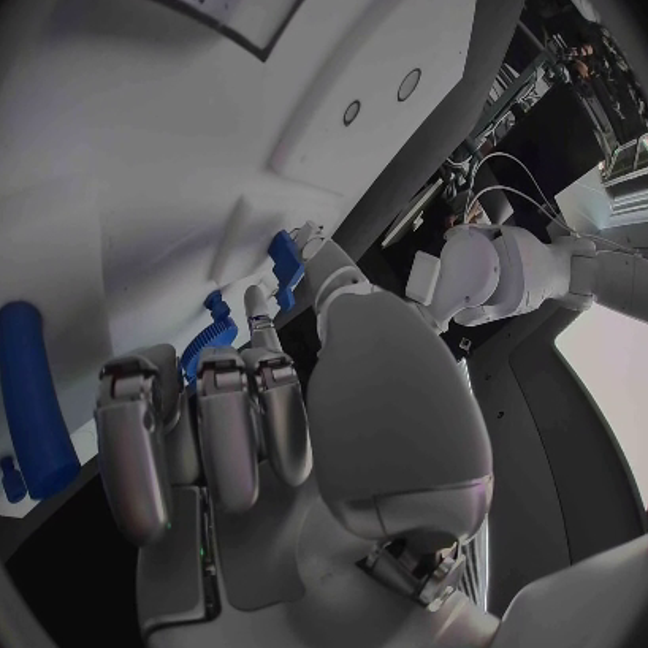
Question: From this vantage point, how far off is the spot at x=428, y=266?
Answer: 22.1 centimeters

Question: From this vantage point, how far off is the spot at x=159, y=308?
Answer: 9.9 centimeters

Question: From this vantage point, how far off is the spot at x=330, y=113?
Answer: 8.0 centimeters

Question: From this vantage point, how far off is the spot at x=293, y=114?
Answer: 7.6 centimeters

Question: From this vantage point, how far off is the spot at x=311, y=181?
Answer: 11.8 centimeters

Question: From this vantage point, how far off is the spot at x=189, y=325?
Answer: 14.3 centimeters

